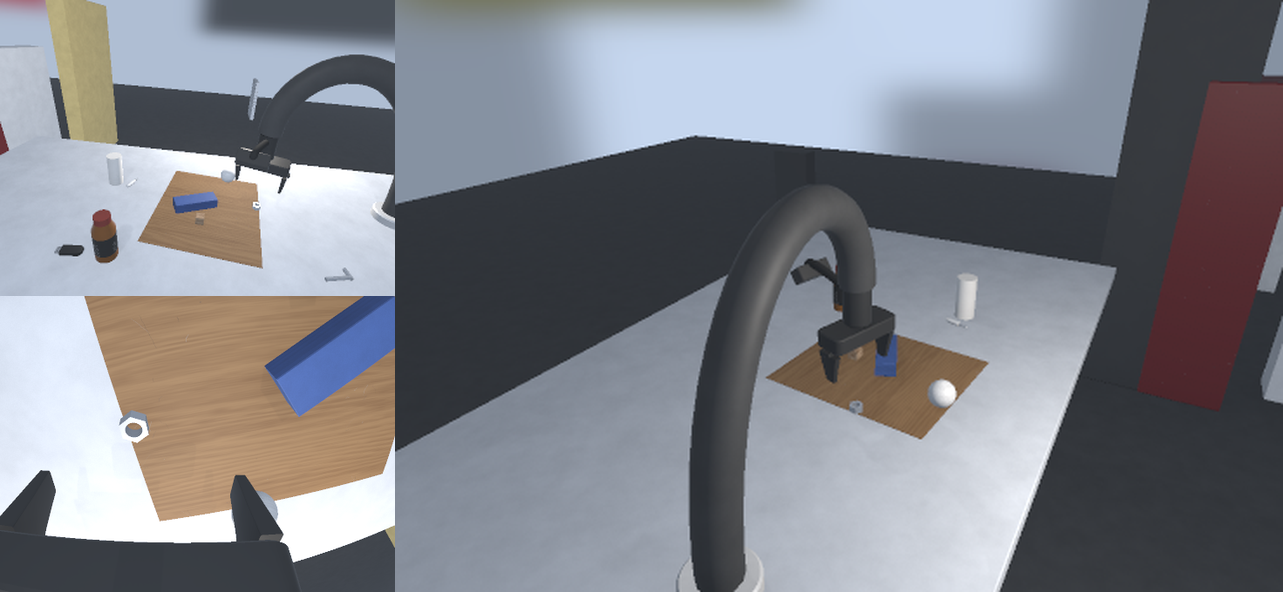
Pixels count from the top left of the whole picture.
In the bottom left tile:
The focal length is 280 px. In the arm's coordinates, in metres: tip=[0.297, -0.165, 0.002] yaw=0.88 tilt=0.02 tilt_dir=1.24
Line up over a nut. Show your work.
Nut: at (133, 433)
Going straight down, the gripper lands at: (145, 424)
Offset right in the picture ≈ -0.010 m
Offset up in the picture ≈ -0.010 m
Picture right, in the arm's axes = (cos(yaw), sin(yaw)) = (cos(0.88), sin(0.88)) = (0.637, 0.771)
Picture up, in the arm's axes = (-sin(yaw), cos(yaw)) = (-0.771, 0.637)
Move = offset right × picture right + offset up × picture up = -0.010 × (0.637, 0.771) + (-0.010) × (-0.771, 0.637) = (0.001, -0.014) m
Target = tip + move = (0.297, -0.165) + (0.001, -0.014) = (0.298, -0.179) m
Length of the move = √(0.001² + (-0.014)²) = 0.014 m
Lined up before the move (within 0.02 m)? 0.014 < 0.02, so yes
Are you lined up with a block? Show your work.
Block: at (338, 351)
Going straight down, the gripper lands at: (145, 424)
Offset right in the picture ≈ 0.123 m
Offset up in the picture ≈ 0.068 m
Picture right, in the arm's axes = (cos(yaw), sin(yaw)) = (cos(0.88), sin(0.88)) = (0.637, 0.771)
Picture up, in the arm's axes = (-sin(yaw), cos(yaw)) = (-0.771, 0.637)
Move = offset right × picture right + offset up × picture up = 0.123 × (0.637, 0.771) + 0.068 × (-0.771, 0.637) = (0.026, 0.138) m
Target = tip + move = (0.297, -0.165) + (0.026, 0.138) = (0.323, -0.027) m
Length of the move = √(0.026² + 0.138²) = 0.140 m
Lined up (within 0.02 m)? 0.140 ≥ 0.02, so no
